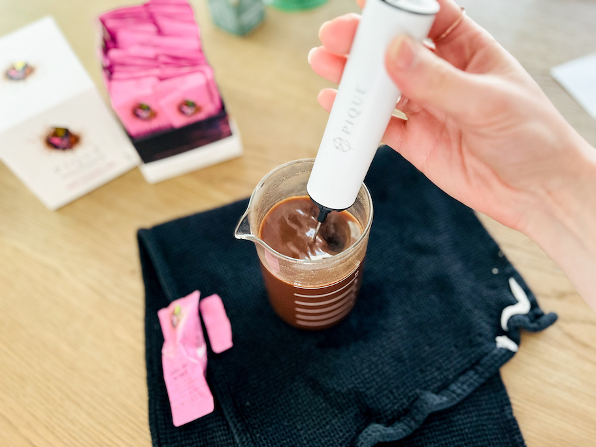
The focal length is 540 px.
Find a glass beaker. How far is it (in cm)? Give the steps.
Position in the image: (306, 278)
Opposite edges: (276, 168), (331, 326)
Apparent size = sqrt((331 - 276)**2 + (326 - 168)**2) = 167 px
True size ~ 11.3 cm
Distance = focal length * true size / apparent size = 540 * 11.3 / 167 = 36.5 cm
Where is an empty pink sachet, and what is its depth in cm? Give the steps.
Position in the image: (191, 353)
Opposite edges: (183, 423), (197, 290)
Apparent size = sqrt((197 - 183)**2 + (423 - 290)**2) = 134 px
True size ~ 9.7 cm
Distance = focal length * true size / apparent size = 540 * 9.7 / 134 = 39.1 cm
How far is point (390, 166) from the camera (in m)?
0.482
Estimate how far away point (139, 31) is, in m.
0.455
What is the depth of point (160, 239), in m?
0.453
